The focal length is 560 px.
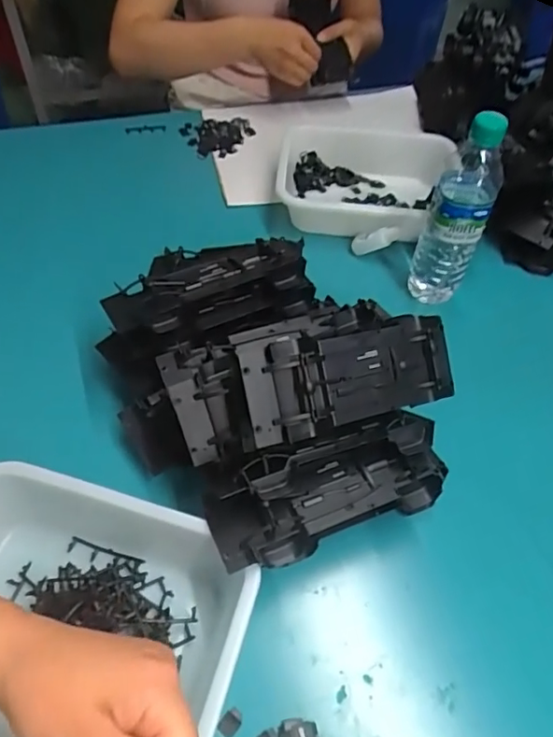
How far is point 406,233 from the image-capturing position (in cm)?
72.0

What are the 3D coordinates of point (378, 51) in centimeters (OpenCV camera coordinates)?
(18.9, -58.6, 103.1)

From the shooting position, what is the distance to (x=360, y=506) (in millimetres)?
449

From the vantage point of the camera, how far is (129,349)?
521mm

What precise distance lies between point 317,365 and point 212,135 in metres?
0.57

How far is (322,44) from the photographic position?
90.4 centimetres

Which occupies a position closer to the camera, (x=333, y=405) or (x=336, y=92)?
(x=333, y=405)

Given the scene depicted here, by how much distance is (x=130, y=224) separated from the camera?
1.07 metres

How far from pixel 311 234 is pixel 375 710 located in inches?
21.64

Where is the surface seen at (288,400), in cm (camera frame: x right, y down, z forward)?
(0.9, 2.5, 43.8)

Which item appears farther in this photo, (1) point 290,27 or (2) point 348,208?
(1) point 290,27

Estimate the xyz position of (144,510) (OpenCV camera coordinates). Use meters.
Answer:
(-0.105, 0.112, 0.443)

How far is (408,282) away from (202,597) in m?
0.45

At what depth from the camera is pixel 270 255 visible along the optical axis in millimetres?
562

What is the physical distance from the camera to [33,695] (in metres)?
0.26

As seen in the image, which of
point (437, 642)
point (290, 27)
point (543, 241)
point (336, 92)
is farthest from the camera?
point (336, 92)

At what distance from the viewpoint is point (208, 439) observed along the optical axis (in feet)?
1.49

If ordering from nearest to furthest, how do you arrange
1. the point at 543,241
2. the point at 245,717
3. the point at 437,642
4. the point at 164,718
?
the point at 164,718
the point at 245,717
the point at 437,642
the point at 543,241

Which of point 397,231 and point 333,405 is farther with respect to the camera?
point 397,231

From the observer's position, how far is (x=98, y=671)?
263 millimetres

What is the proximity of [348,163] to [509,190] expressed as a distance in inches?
10.06

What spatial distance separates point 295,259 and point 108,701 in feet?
1.35

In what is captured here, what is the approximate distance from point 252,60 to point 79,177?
370 millimetres
